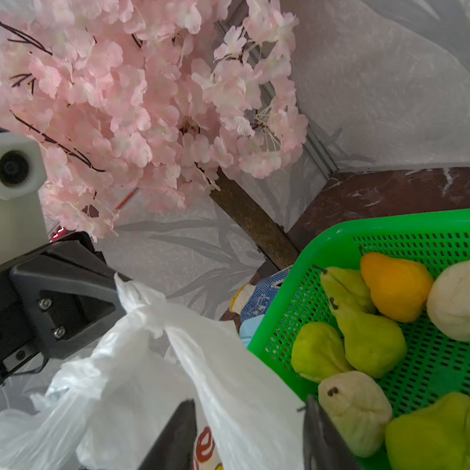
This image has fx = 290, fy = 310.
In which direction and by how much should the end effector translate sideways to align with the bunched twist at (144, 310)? 0.053 m to the left
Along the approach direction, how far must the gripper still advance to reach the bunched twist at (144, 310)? approx. 0.055 m
